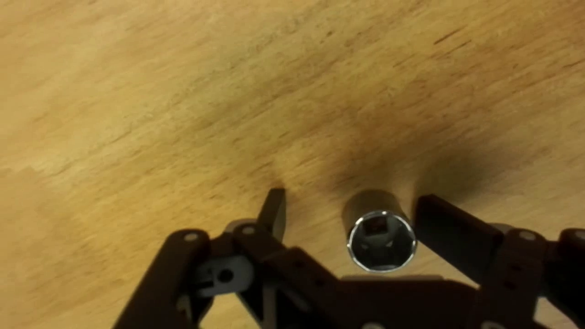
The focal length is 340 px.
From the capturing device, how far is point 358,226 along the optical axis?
0.148m

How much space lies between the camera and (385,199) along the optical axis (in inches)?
5.83

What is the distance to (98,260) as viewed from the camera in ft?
0.583

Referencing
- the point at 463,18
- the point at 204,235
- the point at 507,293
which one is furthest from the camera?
the point at 463,18

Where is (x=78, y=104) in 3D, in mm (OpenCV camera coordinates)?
(-101, -29, 158)

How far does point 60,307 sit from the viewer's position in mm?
187

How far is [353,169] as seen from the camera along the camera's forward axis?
155mm

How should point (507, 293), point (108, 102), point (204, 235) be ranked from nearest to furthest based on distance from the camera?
point (507, 293)
point (204, 235)
point (108, 102)

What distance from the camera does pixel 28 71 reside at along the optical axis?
15.6 cm

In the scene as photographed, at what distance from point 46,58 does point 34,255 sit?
0.104m

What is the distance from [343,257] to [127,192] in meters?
0.112

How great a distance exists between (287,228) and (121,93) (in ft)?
0.329

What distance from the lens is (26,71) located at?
0.156 meters

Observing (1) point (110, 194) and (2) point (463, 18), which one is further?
(1) point (110, 194)

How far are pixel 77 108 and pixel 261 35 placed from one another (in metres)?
0.094

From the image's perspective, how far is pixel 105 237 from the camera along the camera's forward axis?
0.570ft

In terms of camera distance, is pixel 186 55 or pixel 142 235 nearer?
pixel 186 55

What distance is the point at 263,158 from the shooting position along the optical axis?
0.157 meters

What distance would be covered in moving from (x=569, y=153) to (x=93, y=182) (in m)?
0.220

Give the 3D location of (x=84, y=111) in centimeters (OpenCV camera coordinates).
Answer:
(-9.9, -2.6, 15.8)

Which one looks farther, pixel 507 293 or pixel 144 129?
pixel 144 129

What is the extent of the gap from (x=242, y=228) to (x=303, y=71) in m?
0.072

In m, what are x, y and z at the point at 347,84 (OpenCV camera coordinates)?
(0.023, -0.035, 0.146)
